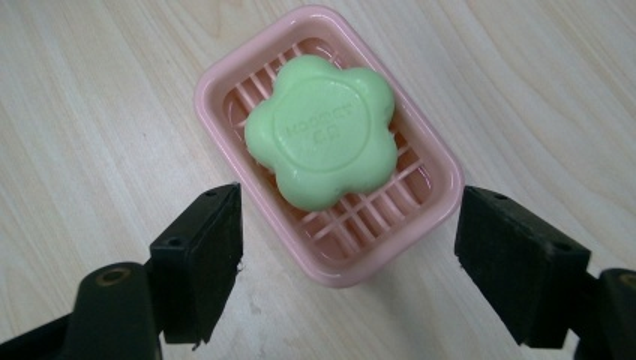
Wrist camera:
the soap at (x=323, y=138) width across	5.8 centimetres
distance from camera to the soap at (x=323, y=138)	12.7 centimetres
